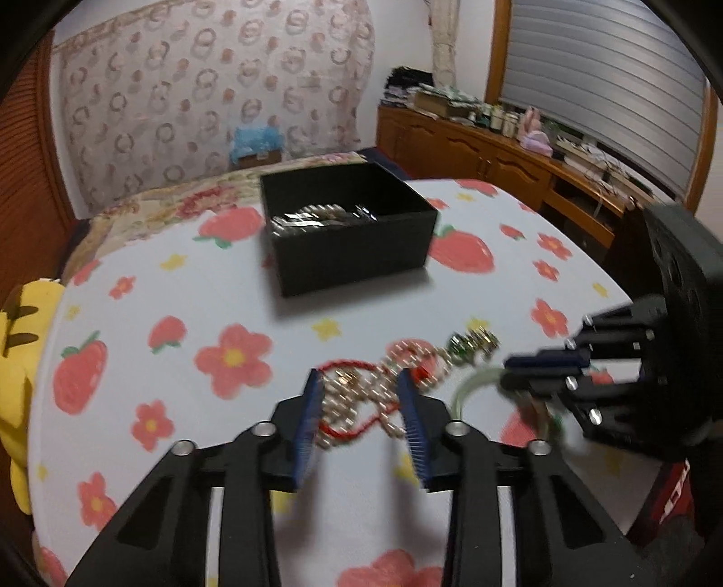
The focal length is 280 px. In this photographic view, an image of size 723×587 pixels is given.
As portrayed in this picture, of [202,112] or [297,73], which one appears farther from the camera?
[297,73]

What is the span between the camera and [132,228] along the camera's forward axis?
0.763m

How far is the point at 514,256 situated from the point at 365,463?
259mm

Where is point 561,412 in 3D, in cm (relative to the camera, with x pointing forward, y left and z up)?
(15.0, -14.2, -7.4)

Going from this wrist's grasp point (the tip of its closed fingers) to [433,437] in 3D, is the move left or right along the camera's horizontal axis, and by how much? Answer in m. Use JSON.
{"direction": "right", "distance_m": 0.021}

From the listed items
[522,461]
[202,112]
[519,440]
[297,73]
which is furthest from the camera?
[297,73]

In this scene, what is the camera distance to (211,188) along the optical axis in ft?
3.301

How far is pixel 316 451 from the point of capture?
133 millimetres

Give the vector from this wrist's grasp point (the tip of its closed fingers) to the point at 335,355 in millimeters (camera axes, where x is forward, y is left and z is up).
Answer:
(46, 17, 4)

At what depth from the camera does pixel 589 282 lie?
0.844ft

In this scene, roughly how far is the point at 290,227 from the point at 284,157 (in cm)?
198.1

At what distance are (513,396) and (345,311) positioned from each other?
133 millimetres

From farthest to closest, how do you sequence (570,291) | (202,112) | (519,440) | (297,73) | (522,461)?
(297,73)
(202,112)
(570,291)
(519,440)
(522,461)

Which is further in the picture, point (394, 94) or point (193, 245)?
point (394, 94)

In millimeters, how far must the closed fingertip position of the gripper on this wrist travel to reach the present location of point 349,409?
31

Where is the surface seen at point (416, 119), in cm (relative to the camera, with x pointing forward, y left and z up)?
(156.2, -37.7, 128.7)

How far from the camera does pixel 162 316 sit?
18.6 cm

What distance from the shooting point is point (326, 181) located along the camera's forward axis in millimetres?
270

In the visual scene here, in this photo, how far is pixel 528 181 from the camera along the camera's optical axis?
1.053 meters

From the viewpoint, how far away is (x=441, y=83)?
1.491 meters

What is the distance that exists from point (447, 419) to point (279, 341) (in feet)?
0.425

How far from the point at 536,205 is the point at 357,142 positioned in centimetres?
147.7

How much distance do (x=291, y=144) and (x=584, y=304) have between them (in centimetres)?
209.8

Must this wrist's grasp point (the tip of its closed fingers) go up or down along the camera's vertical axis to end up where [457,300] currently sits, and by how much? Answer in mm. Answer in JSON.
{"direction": "up", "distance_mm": 40}

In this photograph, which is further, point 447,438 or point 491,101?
point 491,101

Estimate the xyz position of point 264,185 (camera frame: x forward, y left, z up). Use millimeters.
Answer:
(246, 96, 122)

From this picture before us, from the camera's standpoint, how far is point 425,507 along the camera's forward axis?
0.114 metres
